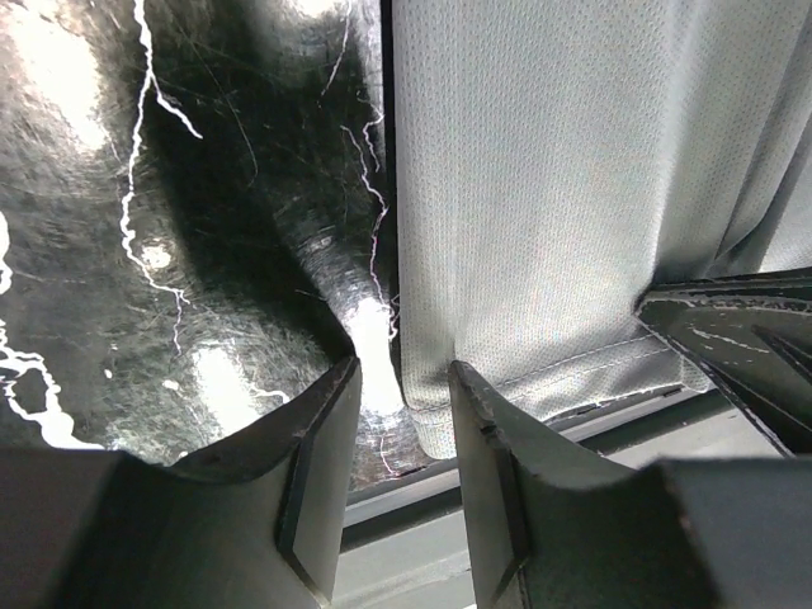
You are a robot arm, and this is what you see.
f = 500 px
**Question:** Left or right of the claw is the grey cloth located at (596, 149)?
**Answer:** right

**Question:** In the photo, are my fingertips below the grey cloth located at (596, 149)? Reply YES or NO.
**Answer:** YES

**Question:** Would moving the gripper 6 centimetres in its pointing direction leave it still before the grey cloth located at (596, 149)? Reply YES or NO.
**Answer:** NO

